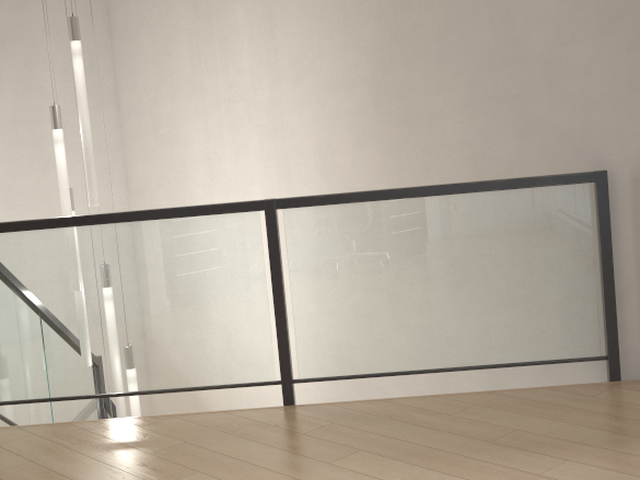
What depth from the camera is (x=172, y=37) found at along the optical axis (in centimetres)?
721

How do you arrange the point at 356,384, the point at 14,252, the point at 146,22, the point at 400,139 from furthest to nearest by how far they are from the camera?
the point at 146,22
the point at 356,384
the point at 400,139
the point at 14,252

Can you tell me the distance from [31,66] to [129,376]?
3582 mm

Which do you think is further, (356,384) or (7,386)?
(356,384)

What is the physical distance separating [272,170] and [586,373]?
2.62 meters

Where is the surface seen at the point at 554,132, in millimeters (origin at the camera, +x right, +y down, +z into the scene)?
(1159, -531, 4754)

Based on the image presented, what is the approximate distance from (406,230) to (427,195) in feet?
0.64

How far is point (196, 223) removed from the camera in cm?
467

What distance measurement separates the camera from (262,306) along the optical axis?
4.69 metres

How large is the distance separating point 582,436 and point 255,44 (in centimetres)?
365

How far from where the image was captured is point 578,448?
12.3 feet

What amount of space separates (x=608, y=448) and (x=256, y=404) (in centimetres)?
372

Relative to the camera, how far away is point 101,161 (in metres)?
7.87

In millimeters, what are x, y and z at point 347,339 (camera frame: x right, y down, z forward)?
(132, 477, 4677)

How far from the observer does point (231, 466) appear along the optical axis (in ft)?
12.9

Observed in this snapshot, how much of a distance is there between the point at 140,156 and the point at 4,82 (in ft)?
3.81

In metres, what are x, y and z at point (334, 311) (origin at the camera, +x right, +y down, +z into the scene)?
(0.07, 0.34, 4.66)

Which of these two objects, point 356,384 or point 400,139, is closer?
point 400,139

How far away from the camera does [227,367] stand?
15.6 ft

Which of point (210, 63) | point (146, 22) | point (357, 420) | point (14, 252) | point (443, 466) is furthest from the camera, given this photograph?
point (146, 22)

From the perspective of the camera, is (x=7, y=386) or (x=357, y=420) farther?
(x=7, y=386)

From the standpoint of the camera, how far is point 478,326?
15.2 feet

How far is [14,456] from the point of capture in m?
4.35
